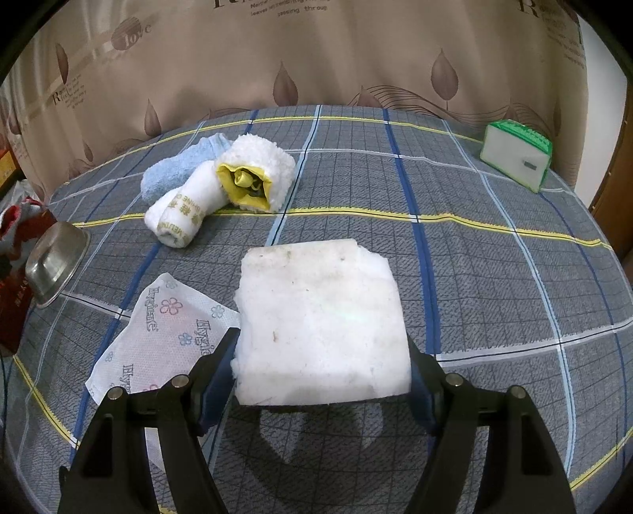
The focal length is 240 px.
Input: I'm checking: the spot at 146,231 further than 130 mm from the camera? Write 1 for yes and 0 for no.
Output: 1
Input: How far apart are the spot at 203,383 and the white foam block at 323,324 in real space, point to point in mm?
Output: Roughly 50 mm
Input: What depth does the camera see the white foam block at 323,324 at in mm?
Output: Roughly 93 mm
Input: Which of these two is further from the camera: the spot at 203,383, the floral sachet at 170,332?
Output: The floral sachet at 170,332
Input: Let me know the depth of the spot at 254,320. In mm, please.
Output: Roughly 95 mm
